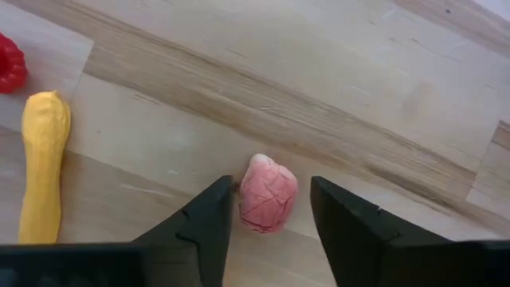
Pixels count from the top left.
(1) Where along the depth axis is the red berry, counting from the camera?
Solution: 88 mm
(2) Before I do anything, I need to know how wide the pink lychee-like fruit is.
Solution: 22 mm
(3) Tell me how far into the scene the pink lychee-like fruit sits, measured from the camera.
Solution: 98 mm
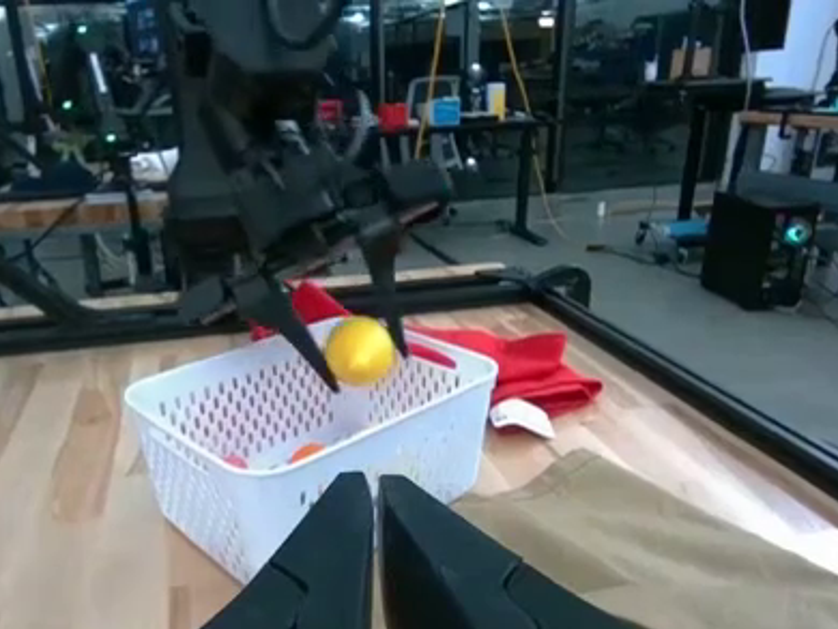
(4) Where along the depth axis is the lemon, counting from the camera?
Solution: 420 mm
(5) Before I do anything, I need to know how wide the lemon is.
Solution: 42 mm
